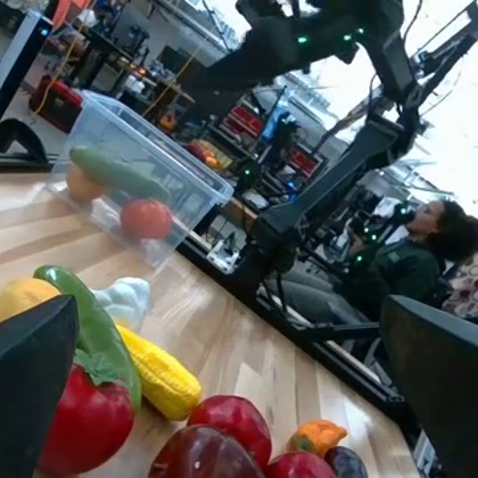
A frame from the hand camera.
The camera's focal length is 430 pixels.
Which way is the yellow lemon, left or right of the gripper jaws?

left

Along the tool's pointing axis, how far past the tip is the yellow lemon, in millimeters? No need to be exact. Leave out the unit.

185

